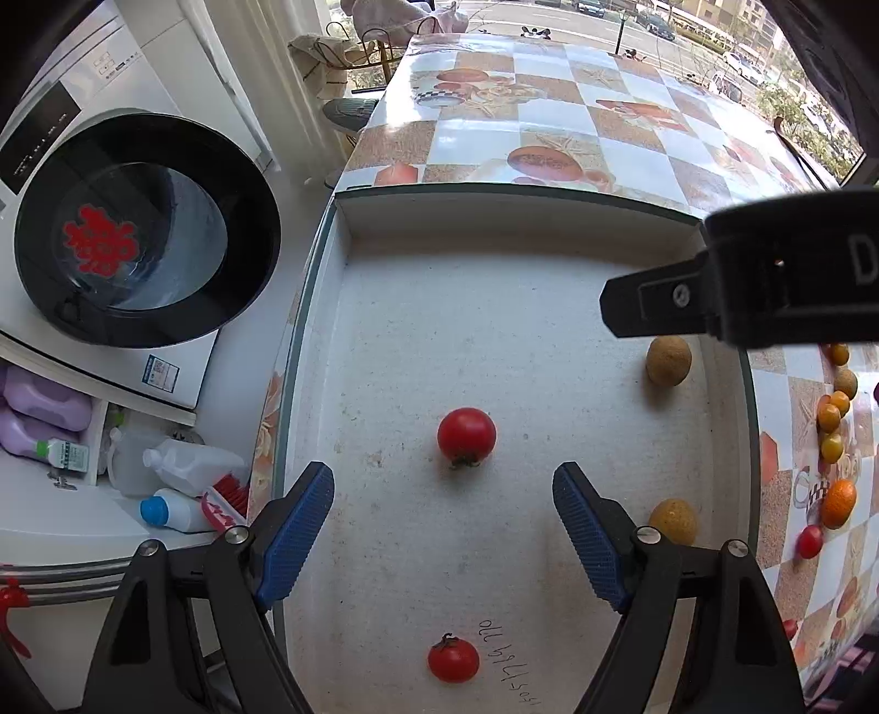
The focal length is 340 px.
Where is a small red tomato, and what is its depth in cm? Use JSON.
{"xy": [465, 435], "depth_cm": 12.7}
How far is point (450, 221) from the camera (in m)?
0.172
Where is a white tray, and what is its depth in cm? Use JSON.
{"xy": [444, 298], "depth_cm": 16.8}
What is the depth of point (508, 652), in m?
0.115
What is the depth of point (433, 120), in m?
0.221
